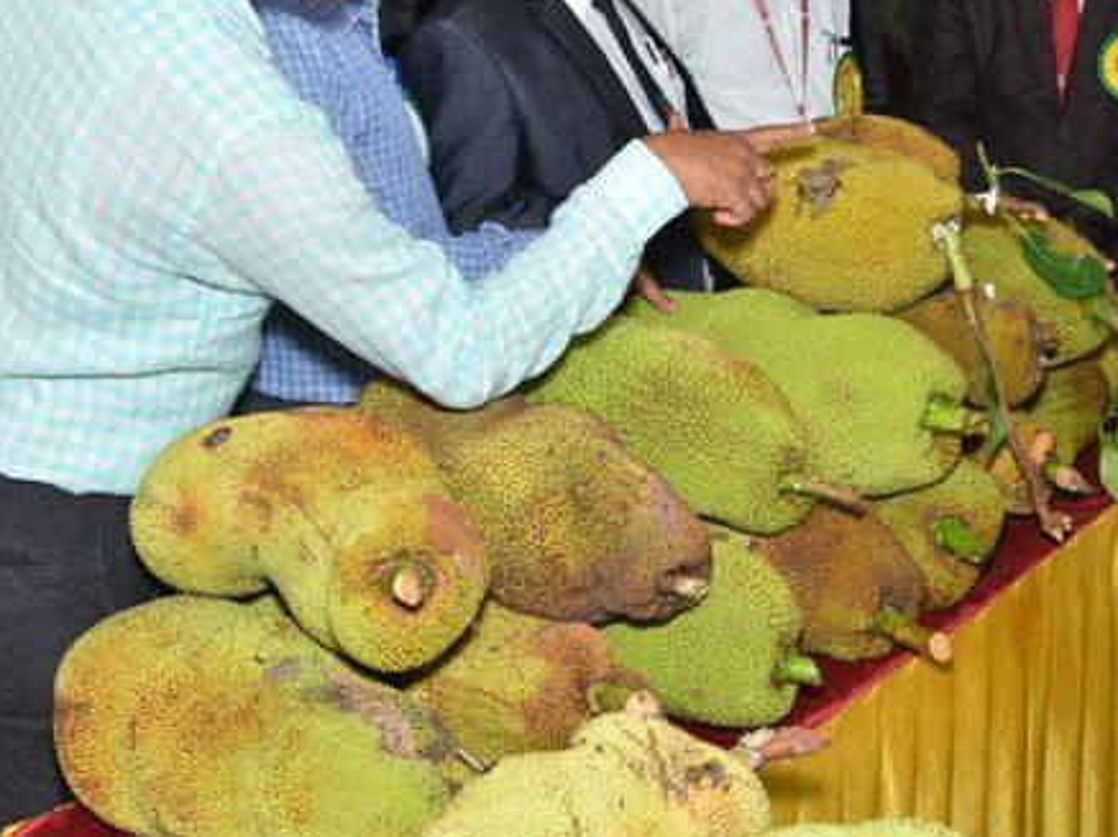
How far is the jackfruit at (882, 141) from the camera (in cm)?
202.0
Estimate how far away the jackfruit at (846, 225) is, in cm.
182.0
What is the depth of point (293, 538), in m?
1.236
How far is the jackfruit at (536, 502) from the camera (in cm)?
134.1
